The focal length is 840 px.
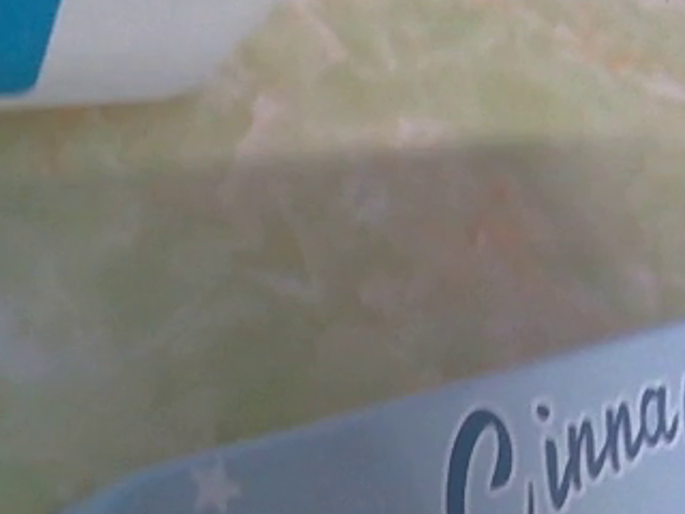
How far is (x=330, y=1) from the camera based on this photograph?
224mm

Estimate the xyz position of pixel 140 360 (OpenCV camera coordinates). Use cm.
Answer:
(-4.3, 2.2, 17.4)

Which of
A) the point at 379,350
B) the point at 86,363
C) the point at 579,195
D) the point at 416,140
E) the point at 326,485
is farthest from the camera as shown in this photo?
the point at 579,195

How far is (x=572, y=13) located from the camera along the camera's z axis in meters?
0.266

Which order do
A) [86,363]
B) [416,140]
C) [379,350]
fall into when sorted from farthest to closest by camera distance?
[416,140] → [379,350] → [86,363]

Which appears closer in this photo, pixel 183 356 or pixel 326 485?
pixel 326 485

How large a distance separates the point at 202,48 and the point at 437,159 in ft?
0.272

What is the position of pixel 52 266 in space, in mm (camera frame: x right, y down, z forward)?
(-60, 2, 172)

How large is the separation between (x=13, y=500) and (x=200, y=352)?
48mm

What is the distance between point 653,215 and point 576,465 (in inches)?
5.69

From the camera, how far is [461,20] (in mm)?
243

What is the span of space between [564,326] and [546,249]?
2.2 centimetres

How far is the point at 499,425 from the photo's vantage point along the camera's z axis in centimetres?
12.9

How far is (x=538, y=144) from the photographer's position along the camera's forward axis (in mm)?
243

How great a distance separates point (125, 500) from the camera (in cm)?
11.0

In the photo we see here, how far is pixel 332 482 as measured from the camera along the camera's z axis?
11.8 cm

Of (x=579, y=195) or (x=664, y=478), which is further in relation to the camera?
(x=579, y=195)

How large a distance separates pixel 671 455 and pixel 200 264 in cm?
10.3

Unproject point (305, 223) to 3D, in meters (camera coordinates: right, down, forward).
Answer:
(-0.009, -0.008, 0.201)

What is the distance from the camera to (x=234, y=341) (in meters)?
0.185

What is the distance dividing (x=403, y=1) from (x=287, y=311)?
0.323ft

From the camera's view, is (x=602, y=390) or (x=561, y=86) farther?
(x=561, y=86)

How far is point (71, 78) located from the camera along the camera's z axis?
0.522 feet
